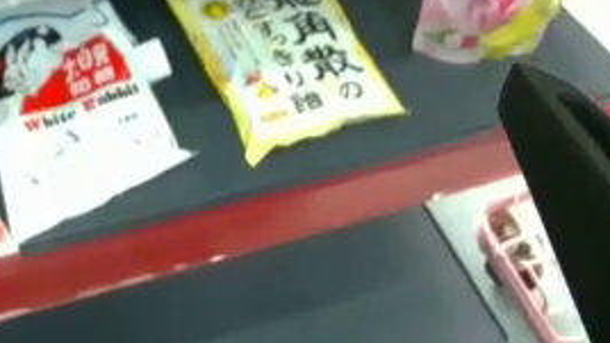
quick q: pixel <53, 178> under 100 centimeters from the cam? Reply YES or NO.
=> YES
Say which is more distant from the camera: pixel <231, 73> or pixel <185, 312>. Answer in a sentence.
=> Pixel <185, 312> is more distant.
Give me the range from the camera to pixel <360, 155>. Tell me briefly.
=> 57.0 centimeters from the camera.
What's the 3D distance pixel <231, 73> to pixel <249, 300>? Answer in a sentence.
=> It's about 42.4 centimeters.
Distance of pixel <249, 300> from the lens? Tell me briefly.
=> Somewhere near 92.2 centimeters.
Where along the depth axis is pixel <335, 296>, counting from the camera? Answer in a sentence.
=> I'd say 94.5 centimeters.
